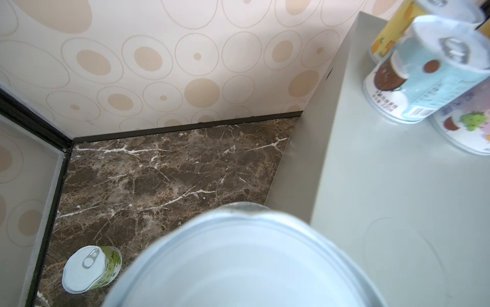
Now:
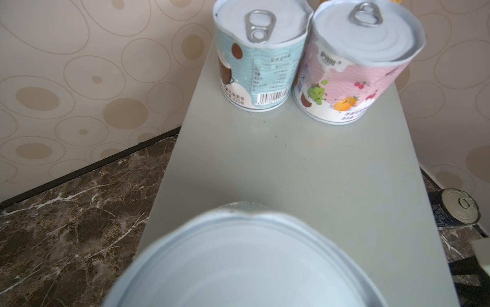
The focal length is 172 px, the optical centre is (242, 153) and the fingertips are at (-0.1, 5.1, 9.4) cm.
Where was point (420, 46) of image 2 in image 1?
out of view
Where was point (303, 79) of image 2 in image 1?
[458, 105]
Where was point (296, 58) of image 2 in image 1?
[472, 86]
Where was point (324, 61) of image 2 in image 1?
out of view
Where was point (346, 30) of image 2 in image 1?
out of view
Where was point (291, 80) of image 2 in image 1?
[447, 103]
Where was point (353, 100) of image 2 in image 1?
out of view
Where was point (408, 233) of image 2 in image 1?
out of view
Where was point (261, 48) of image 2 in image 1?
[463, 69]
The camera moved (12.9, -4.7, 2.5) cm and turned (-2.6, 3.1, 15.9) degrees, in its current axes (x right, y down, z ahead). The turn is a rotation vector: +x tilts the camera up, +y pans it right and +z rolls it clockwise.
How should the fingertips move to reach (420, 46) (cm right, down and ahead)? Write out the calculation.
In image 1: out of view, so can't triangulate
Estimated depth ≈ 11.3 cm
Right of the camera ≈ 11.7 cm
Down from the camera ≈ -6.6 cm
From the fingertips = (right, down, depth) − fingertips = (11.7, -6.6, 11.3) − (-0.1, 5.1, 9.4) = (11.8, -11.7, 1.9) cm
If I closed now, would that point be between the fingertips? no
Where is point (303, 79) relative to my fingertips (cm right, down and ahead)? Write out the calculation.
In image 1: (458, 105)
Lens distortion: small
Without the rotation = (458, 105) rotated by (2.6, -3.1, -15.9) degrees = (419, 46)
Parallax in x = 419 − 303 = 116 px
Pixels from centre = 419 − 242 = 177 px
Depth = (focal length × move right − pixels from centre × move ahead) / parallax = (172 × 12.9 − 177 × 2.5) / 116 = (2218.8 − 442.5) / 116 = 1776.3 / 116 = 15.3 cm
Right of the camera ≈ 5.5 cm
Down from the camera ≈ -6.2 cm
From the fingertips = (right, down, depth) − fingertips = (5.5, -6.2, 15.3) − (-0.1, 5.1, 9.4) = (5.6, -11.3, 5.9) cm
If I closed now, would that point be between the fingertips? no
